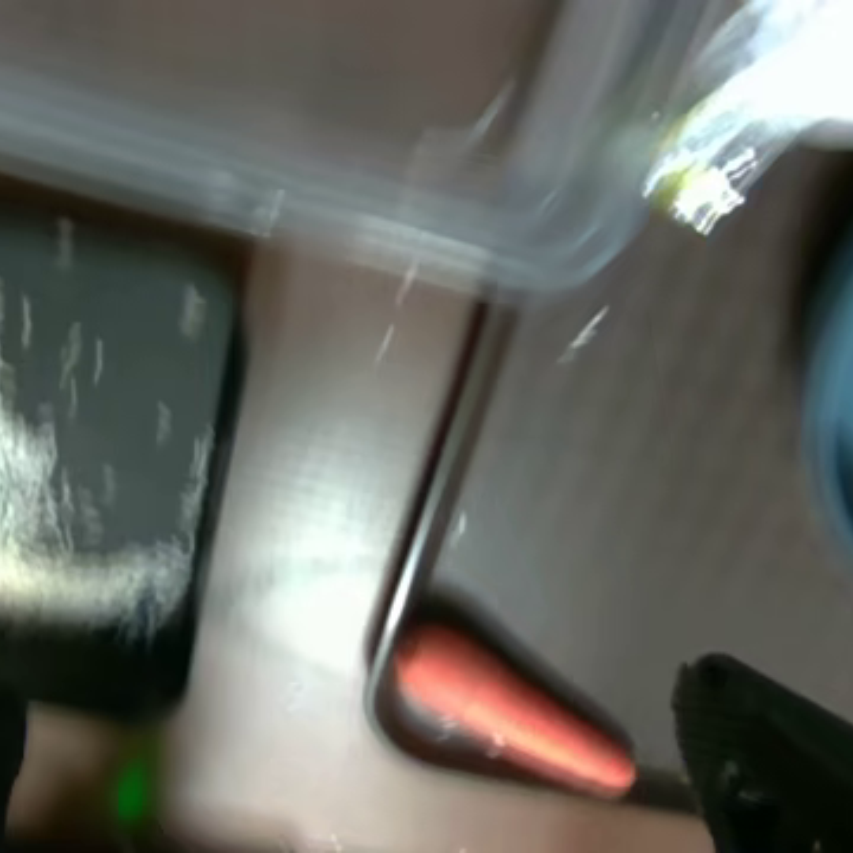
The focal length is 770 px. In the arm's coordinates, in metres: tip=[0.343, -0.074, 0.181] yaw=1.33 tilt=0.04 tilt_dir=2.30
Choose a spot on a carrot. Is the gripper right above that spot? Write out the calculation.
Carrot: pixel (510, 709)
Where the gripper would land: (337, 297)
Offset right in the image ≈ 0.074 m
Offset up in the image ≈ -0.170 m
Image right, in the arm's axes = (cos(yaw), sin(yaw)) = (cos(1.33), sin(1.33)) = (0.238, 0.971)
Image up, in the arm's axes = (-sin(yaw), cos(yaw)) = (-0.971, 0.238)
Move = offset right · image right + offset up · image up = 0.074 · (0.238, 0.971) + (-0.170) · (-0.971, 0.238) = (0.183, 0.031) m
Goal = tip + move = (0.343, -0.074) + (0.183, 0.031) = (0.526, -0.043) m
Distance to move = √(0.183² + 0.031²) = 0.186 m
Lined up (within 0.02 m)? 0.186 ≥ 0.02, so no
